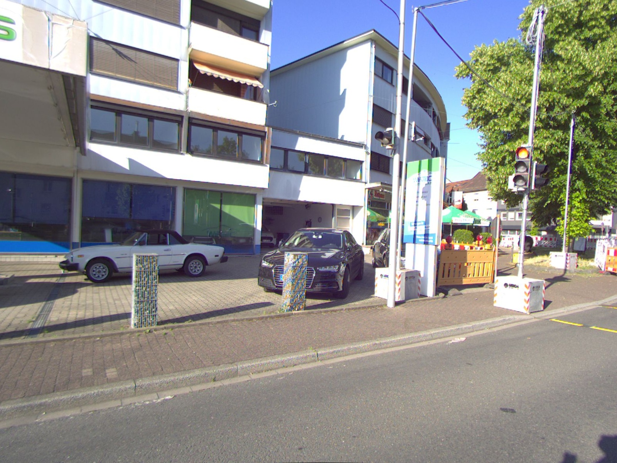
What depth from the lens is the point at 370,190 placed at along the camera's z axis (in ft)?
72.3

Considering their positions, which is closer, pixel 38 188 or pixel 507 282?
pixel 507 282

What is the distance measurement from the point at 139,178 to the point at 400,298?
12.4 metres

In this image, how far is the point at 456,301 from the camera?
7737mm

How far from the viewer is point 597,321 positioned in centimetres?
660

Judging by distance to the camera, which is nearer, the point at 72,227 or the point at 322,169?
the point at 72,227

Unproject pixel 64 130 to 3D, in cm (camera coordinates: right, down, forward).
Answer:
(-739, -293, 1183)

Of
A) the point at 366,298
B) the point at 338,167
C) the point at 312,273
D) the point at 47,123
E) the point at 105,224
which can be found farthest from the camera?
the point at 338,167

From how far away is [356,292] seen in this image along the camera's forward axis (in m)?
8.45

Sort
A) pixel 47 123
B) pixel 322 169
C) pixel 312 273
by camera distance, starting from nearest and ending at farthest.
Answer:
pixel 312 273 < pixel 47 123 < pixel 322 169

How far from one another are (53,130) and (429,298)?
11.8m

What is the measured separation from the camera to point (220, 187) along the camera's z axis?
1745 centimetres

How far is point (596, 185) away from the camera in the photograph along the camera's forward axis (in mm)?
16478

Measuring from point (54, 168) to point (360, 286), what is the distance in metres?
12.2

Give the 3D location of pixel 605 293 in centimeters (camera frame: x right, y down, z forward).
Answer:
(798, 161, 987)

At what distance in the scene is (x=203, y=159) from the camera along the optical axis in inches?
641

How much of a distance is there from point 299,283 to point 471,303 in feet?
12.4

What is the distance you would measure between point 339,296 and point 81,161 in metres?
11.5

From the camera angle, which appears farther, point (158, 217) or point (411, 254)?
point (158, 217)

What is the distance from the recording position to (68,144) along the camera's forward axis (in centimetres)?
1398

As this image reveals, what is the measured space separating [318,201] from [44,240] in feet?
46.6

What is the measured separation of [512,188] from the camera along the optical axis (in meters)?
8.01

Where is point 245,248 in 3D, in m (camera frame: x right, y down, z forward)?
(-2.97, 0.78, 18.12)
